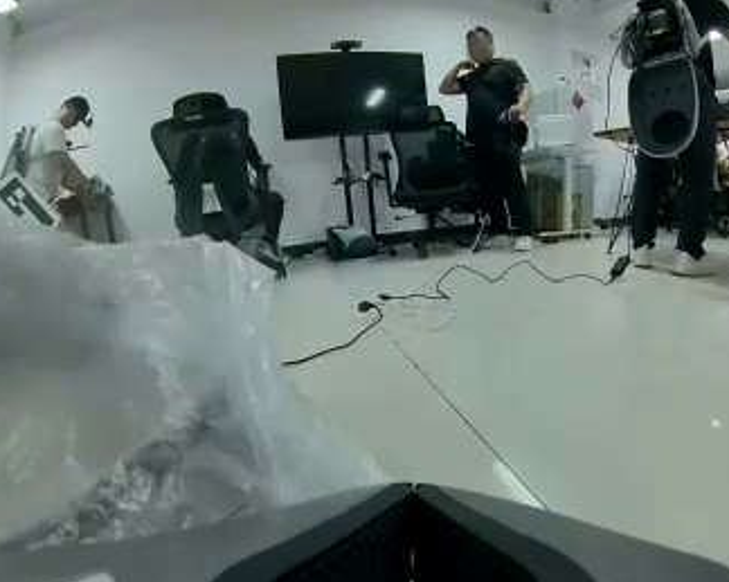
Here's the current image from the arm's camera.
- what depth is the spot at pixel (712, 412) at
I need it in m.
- Approximately 0.345 m.
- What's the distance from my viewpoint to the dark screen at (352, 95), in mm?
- Approximately 2619 mm.
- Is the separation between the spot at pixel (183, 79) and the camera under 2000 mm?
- No.
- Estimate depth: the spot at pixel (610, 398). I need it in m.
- Approximately 0.450 m.
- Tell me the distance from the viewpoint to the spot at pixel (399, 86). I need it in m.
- Approximately 2.651 m.
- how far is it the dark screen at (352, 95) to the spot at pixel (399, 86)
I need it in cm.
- Approximately 40.2 cm.
